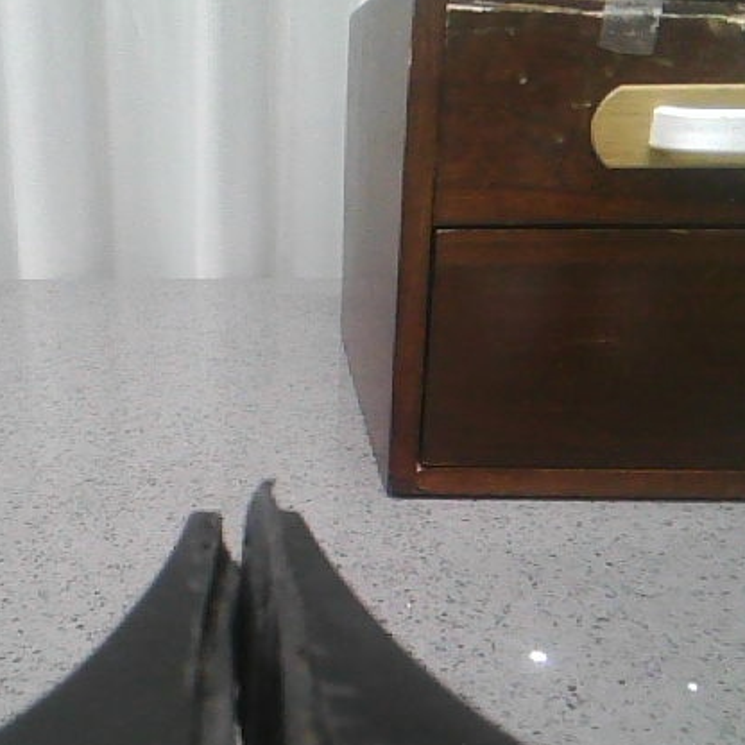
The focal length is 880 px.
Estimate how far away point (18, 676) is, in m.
0.267
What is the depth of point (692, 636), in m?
0.282
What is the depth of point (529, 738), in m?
0.240
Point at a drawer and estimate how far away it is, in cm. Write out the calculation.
Position in the image: (631, 350)
Endpoints: (619, 231), (619, 468)
Size in pixels = 468 - 231 = 237 px
Physical size: about 9.8 cm
Distance = focal length * physical size / size in pixels = 880 * 9.8 / 237 = 36.4 cm
